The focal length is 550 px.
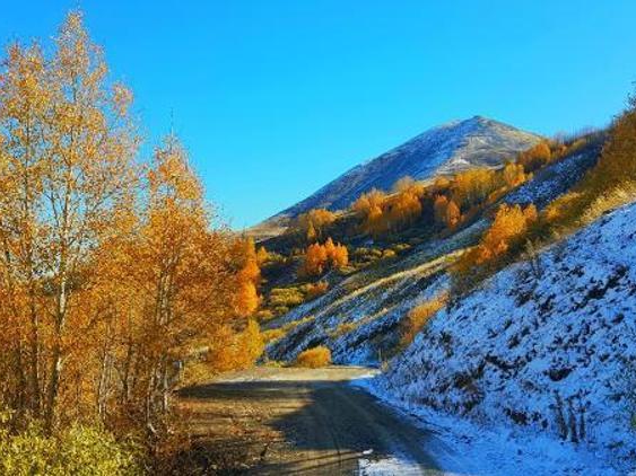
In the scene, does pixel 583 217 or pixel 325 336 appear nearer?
pixel 583 217

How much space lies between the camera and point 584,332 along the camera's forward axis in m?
17.6

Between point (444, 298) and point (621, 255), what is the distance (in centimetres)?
2287

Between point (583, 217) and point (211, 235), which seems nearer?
point (211, 235)

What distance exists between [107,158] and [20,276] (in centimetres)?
390

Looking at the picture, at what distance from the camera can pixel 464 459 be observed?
1604 cm

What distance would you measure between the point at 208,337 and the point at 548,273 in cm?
1441

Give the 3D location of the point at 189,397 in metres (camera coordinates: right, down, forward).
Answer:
(-7.61, 9.52, 33.21)

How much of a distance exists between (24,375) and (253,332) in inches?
1266

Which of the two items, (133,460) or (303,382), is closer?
(133,460)

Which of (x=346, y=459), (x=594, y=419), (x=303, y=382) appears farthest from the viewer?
(x=303, y=382)

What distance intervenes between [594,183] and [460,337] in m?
26.4

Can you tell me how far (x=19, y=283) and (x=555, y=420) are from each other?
15367 mm

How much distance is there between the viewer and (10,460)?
9240 mm

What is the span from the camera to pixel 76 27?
1663 cm

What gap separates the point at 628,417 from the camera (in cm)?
1328

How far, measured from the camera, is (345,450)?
1822 cm

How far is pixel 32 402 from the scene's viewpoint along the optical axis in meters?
15.3

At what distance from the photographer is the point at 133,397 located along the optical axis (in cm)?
2084

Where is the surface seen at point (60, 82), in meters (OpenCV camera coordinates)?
(-7.19, -4.36, 15.93)

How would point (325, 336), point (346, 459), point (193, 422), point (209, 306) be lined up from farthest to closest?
point (325, 336)
point (193, 422)
point (209, 306)
point (346, 459)

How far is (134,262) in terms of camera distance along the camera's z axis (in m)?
18.0

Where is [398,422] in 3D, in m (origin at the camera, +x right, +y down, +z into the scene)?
(3.32, 7.62, 22.36)
